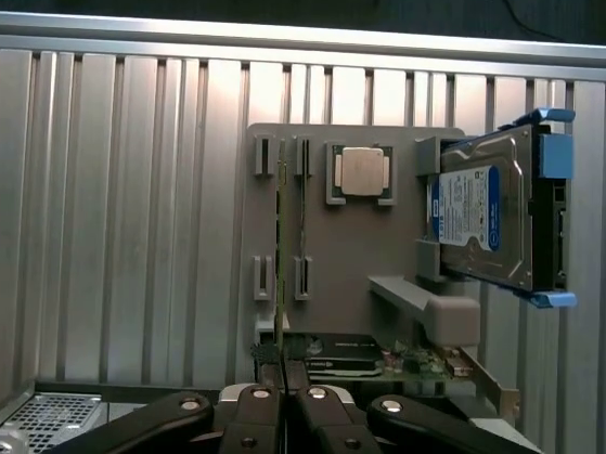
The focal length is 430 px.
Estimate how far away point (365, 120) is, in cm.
41.0
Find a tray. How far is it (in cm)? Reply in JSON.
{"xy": [346, 259], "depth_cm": 39.6}
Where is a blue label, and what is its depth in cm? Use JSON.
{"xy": [481, 211], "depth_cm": 30.2}
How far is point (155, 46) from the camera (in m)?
0.41
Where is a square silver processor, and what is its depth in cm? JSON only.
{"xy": [363, 169], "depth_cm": 38.6}
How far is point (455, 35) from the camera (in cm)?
129.6
